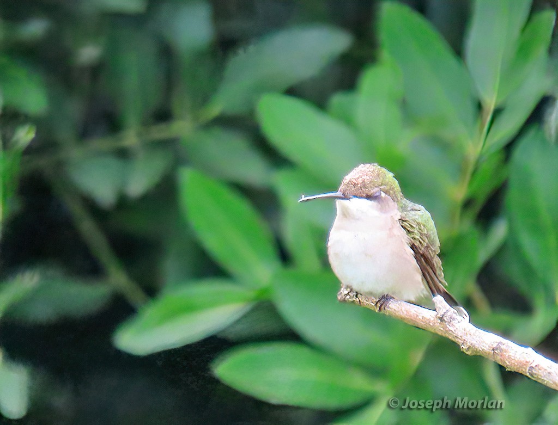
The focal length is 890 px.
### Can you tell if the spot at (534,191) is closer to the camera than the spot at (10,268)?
yes

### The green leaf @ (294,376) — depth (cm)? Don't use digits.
thirty-seven centimetres

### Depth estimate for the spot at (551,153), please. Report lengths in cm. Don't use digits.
thirty-four centimetres

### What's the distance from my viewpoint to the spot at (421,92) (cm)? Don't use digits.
thirty-five centimetres

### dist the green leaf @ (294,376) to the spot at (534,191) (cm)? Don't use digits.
twelve centimetres

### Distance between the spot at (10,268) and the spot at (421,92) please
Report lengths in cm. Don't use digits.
twenty-one centimetres

